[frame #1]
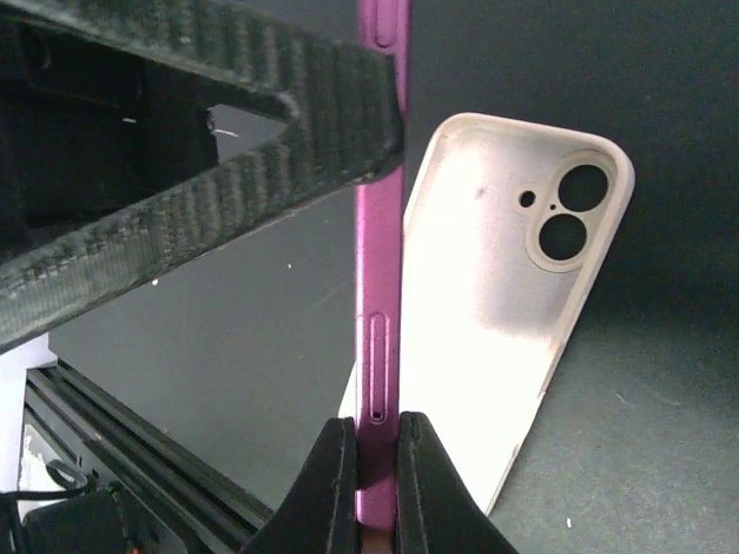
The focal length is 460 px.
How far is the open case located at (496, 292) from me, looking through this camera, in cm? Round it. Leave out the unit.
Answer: 17
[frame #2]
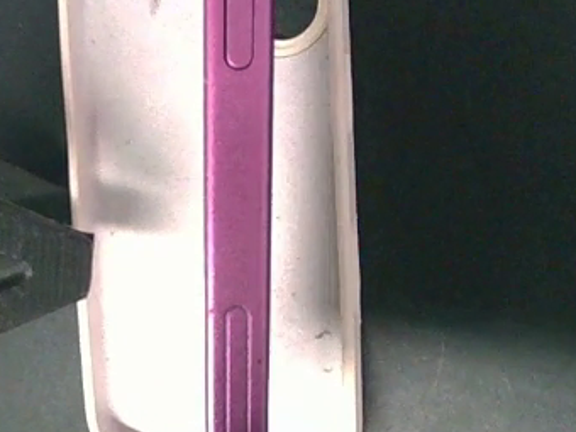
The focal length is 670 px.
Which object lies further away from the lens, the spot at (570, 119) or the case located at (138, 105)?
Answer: case located at (138, 105)
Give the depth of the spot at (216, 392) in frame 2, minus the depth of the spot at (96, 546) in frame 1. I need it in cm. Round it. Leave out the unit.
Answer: -24
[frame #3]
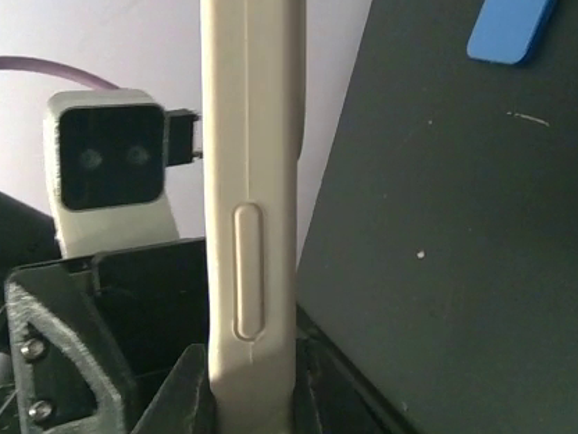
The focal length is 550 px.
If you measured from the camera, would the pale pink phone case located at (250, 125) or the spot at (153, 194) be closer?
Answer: pale pink phone case located at (250, 125)
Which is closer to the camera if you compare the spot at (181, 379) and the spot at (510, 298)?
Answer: spot at (181, 379)
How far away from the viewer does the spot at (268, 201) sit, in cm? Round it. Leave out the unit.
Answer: 7
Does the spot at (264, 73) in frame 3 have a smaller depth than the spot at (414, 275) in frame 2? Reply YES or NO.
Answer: YES
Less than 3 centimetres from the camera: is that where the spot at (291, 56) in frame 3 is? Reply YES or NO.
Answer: NO
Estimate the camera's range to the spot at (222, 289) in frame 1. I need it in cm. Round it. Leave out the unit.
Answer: 30
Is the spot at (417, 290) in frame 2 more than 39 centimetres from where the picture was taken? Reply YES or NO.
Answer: NO
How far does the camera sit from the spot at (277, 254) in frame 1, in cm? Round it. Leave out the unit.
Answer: 26
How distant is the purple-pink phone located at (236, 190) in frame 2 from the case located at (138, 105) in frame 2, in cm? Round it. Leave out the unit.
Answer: 11
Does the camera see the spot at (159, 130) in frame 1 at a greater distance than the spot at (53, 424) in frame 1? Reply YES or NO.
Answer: NO
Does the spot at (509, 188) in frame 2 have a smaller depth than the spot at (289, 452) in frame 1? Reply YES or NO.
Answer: YES
